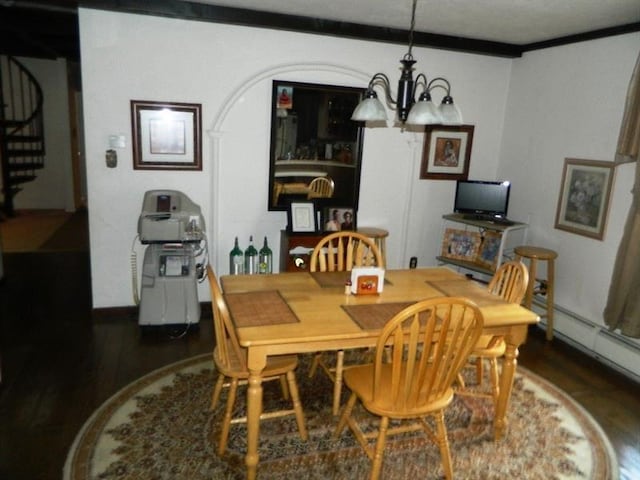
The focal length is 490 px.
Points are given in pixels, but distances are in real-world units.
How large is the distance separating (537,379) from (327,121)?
7.96 feet

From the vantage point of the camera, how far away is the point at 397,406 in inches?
80.6

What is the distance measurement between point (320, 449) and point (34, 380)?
69.4 inches

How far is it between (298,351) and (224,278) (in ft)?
2.67

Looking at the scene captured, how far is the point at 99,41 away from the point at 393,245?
9.14 ft

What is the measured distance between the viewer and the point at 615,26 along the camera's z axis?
10.9 feet

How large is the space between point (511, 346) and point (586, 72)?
7.76 feet

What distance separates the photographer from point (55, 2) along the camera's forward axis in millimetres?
3299

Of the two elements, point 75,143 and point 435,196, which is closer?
point 435,196

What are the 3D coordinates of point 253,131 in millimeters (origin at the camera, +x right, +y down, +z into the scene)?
(-517, -843, 3812)

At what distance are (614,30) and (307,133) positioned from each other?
7.42ft

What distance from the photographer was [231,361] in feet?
7.61

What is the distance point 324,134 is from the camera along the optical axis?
157 inches

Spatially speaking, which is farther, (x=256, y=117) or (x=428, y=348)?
(x=256, y=117)

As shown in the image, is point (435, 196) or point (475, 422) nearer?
point (475, 422)

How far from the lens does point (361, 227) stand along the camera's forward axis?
4.25 metres

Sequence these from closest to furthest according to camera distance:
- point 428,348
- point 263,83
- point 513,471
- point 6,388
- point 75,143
point 428,348, point 513,471, point 6,388, point 263,83, point 75,143

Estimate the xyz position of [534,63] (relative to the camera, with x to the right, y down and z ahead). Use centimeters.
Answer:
(179, -147, 409)

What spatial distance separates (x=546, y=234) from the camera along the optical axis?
4000 mm

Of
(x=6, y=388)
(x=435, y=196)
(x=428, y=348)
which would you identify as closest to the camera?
(x=428, y=348)

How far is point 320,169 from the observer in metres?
4.07

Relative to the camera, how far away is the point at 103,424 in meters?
2.47

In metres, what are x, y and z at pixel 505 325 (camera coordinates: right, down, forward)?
(0.86, 0.40, 2.28)
